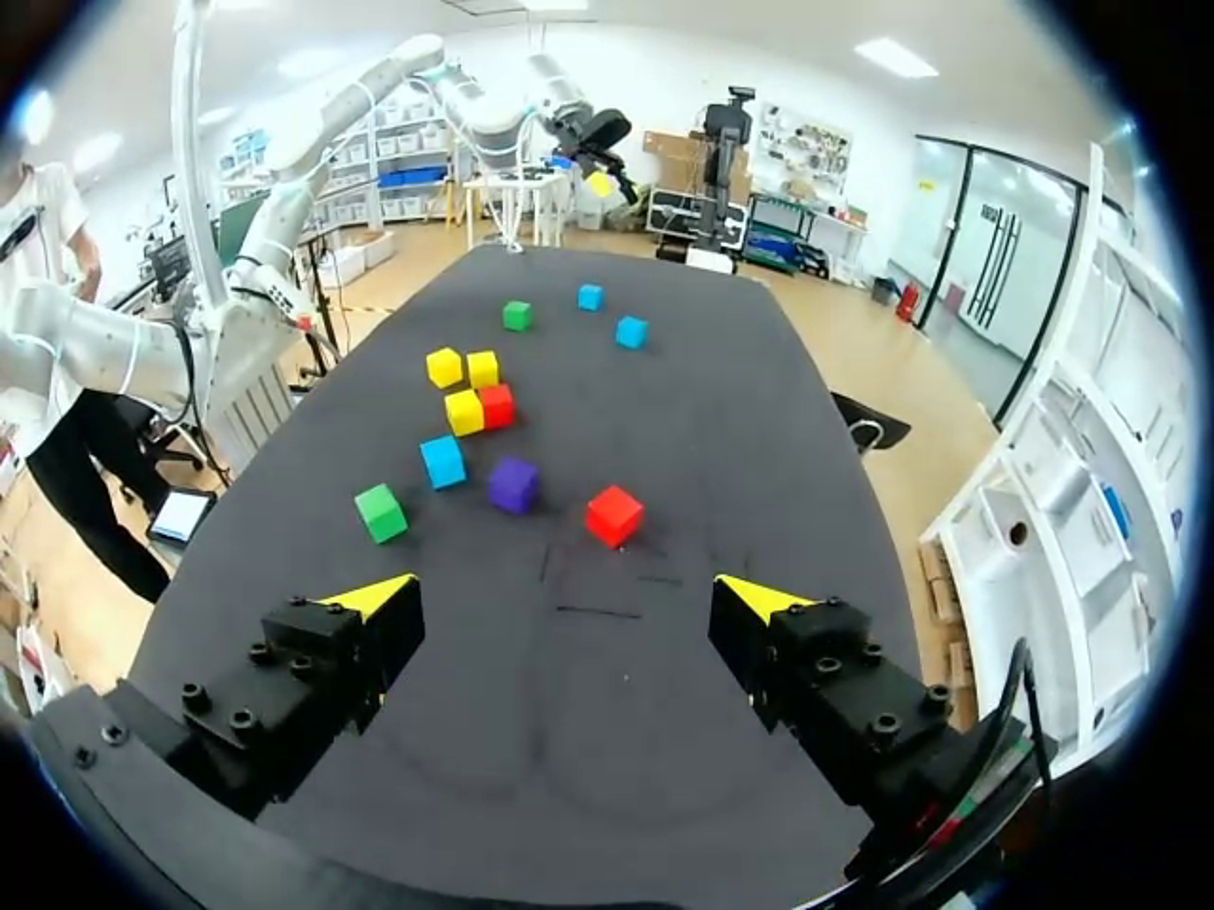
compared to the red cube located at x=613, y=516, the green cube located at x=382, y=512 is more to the left in this shot.
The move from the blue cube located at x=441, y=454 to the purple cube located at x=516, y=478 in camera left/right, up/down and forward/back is 6.7 cm to the right, 1.8 cm down and 1.4 cm back.
